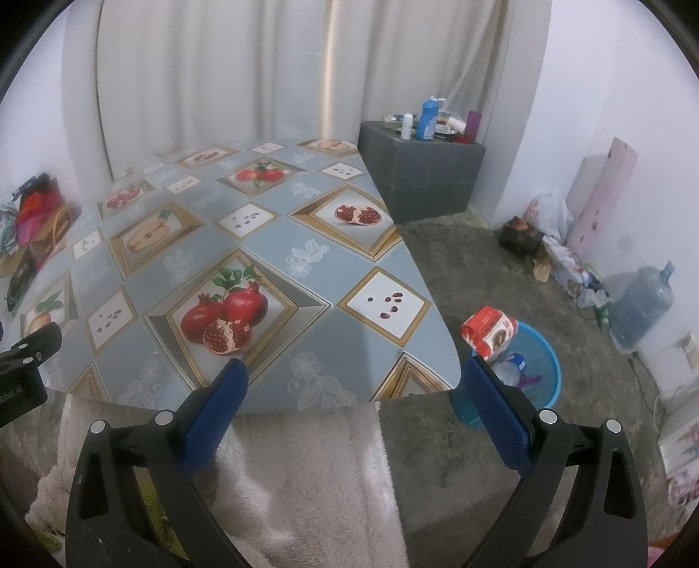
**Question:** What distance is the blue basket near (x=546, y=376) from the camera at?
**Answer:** 542 millimeters.

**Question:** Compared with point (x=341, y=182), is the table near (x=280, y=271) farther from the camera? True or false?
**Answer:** False.

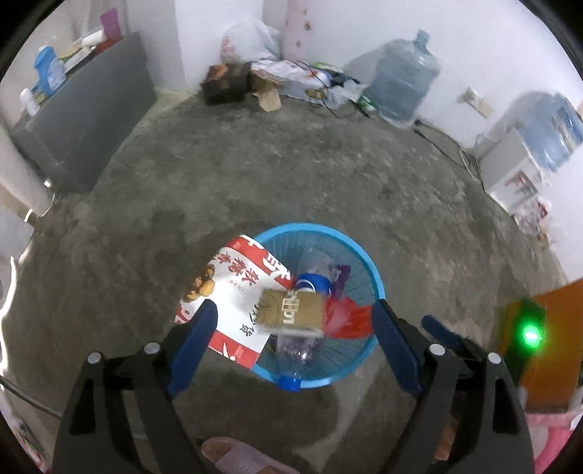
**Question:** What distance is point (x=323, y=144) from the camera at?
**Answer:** 704 millimeters.

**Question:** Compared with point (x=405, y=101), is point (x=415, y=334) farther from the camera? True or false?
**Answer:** False.

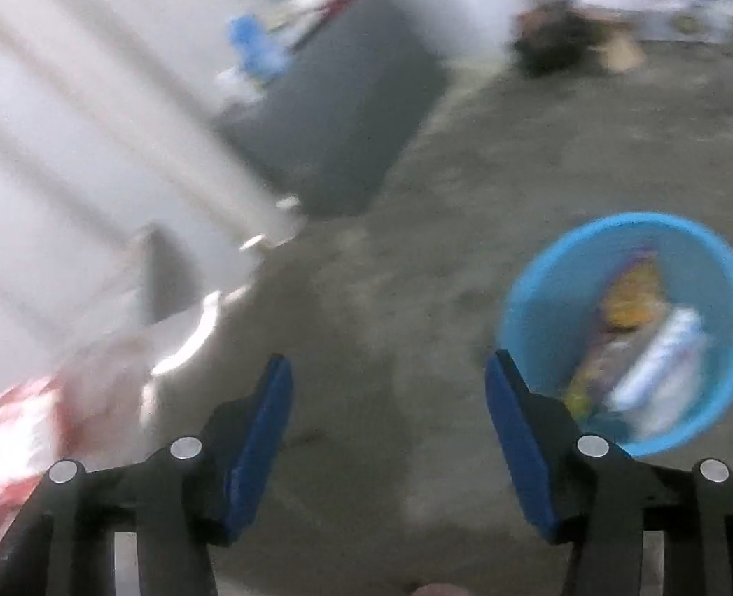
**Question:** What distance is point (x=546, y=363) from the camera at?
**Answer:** 402 millimeters.

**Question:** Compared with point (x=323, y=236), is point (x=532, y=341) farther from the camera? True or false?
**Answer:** False.

